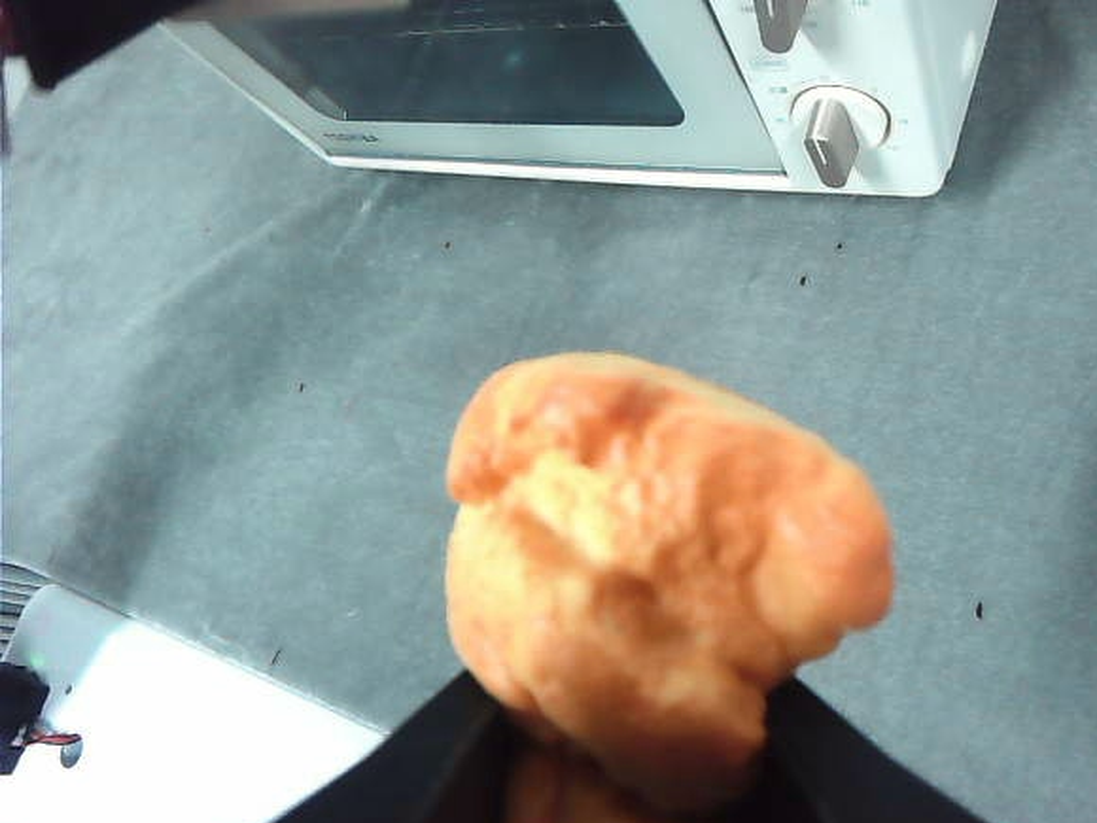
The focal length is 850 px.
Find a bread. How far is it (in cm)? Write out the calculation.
Pixel: (662, 543)
Endpoints: (450, 455), (804, 659)
Size in the image = √((804 − 450)² + (659 − 455)²) = 409 px
Actual size ≈ 4.4 cm
Distance from the camera = focal length × actual size ÷ size in the image = 850 × 4.4 ÷ 409 = 9.1 cm
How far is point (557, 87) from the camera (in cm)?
37.1
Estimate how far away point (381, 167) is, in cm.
51.2
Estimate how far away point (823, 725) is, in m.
0.090
